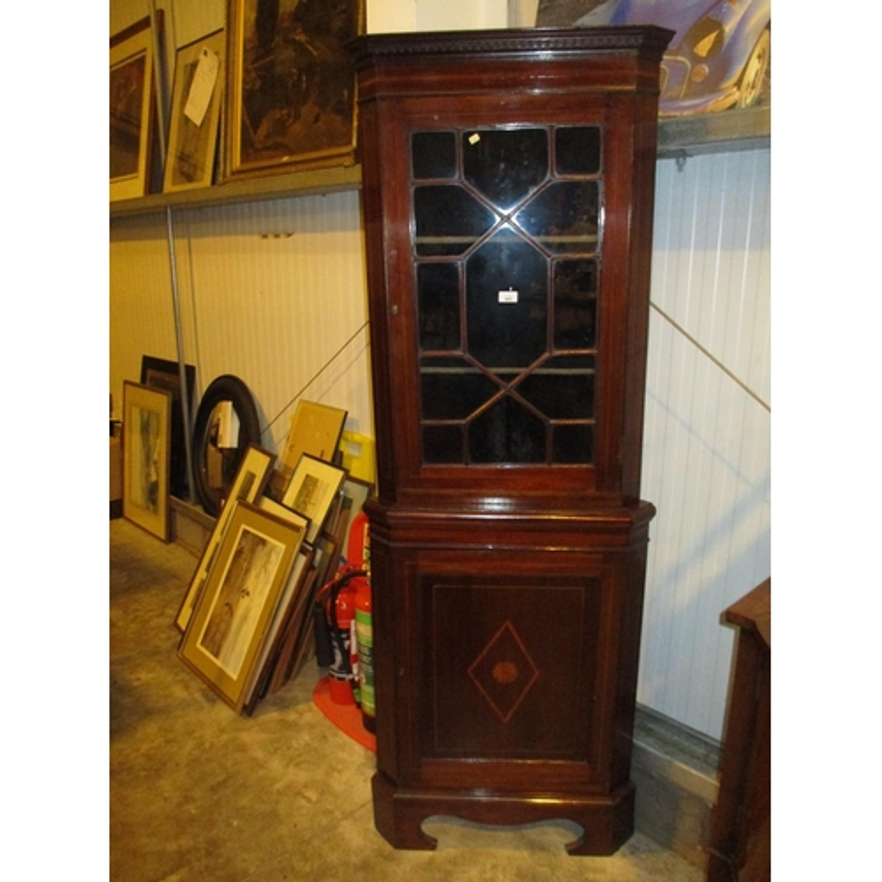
distance camera the mahogany corner cabinet at <507, 422>
A: 4.41 m
B: 2.33 m
C: 8.34 m
Answer: B
I'm wondering how far the cabinet plinth base at <501, 812> is from the stack of picture frames at <270, 568>.
A: 0.73 m
B: 2.59 m
C: 1.70 m
D: 1.11 m
Answer: D
Is point <464, 142> nearer to the camera than the cabinet plinth base at <501, 812>, or the other way round?
A: the cabinet plinth base at <501, 812>
B: point <464, 142>
Answer: B
the depth at the stack of picture frames at <270, 568>?
A: 3.21 m
B: 4.53 m
Answer: A
